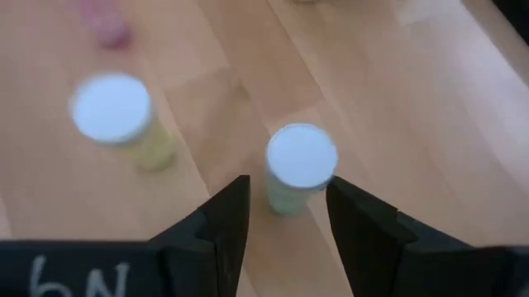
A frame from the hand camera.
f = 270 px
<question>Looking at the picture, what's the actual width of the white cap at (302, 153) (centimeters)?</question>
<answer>2.7 centimeters</answer>
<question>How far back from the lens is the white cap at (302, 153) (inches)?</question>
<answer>4.0 inches</answer>
